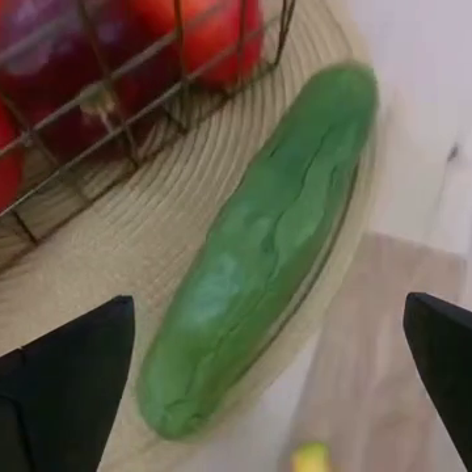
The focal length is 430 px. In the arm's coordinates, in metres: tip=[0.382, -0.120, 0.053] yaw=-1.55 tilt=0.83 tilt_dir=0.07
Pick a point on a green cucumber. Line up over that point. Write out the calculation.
Green cucumber: pixel (258, 249)
Where the gripper would land: (266, 358)
Gap right in the picture ~ -0.002 m
Gap up in the picture ~ 0.029 m
Picture right, in the arm's axes = (cos(yaw), sin(yaw)) = (cos(-1.55), sin(-1.55)) = (0.021, -1.000)
Picture up, in the arm's axes = (-sin(yaw), cos(yaw)) = (1.000, 0.021)
Move = gap right * picture right + gap up * picture up = -0.002 * (0.021, -1.000) + 0.029 * (1.000, 0.021) = (0.029, 0.003) m
Target = tip + move = (0.382, -0.120) + (0.029, 0.003) = (0.411, -0.117) m
Distance to move = sqrt(0.029**2 + 0.003**2) = 0.029 m
Lined up already (within 0.02 m)? 0.029 >= 0.02, so no
